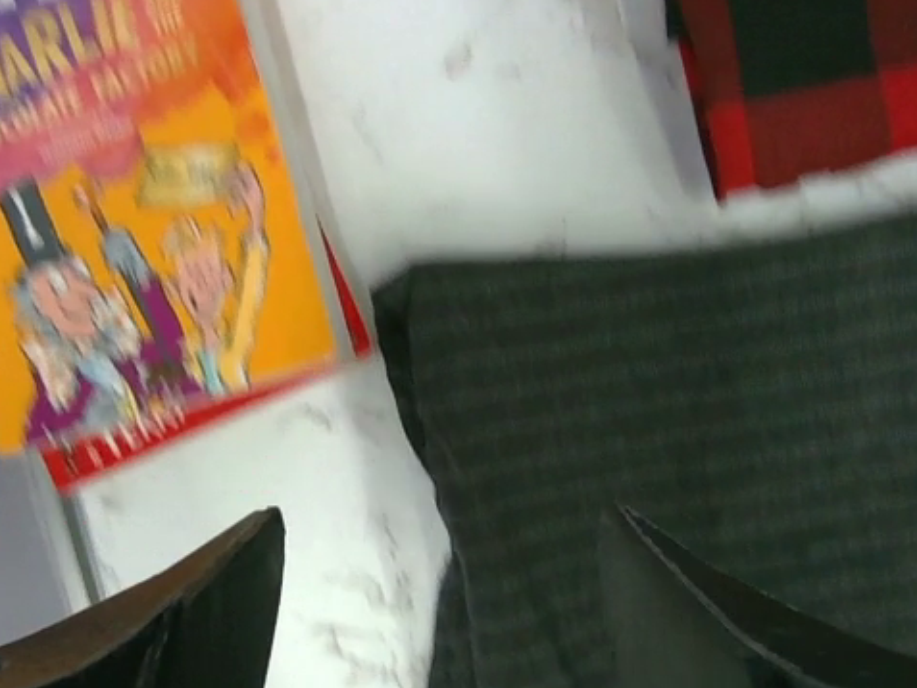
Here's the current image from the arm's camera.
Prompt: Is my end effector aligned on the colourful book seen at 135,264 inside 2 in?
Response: No

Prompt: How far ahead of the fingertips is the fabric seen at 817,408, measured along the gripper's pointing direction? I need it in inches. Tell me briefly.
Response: 3.2 in in the pointing direction.

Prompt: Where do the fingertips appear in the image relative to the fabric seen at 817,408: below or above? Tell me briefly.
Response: In the image, the fingertips are below the fabric seen at 817,408.

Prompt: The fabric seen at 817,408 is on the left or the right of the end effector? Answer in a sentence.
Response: I'd say right.

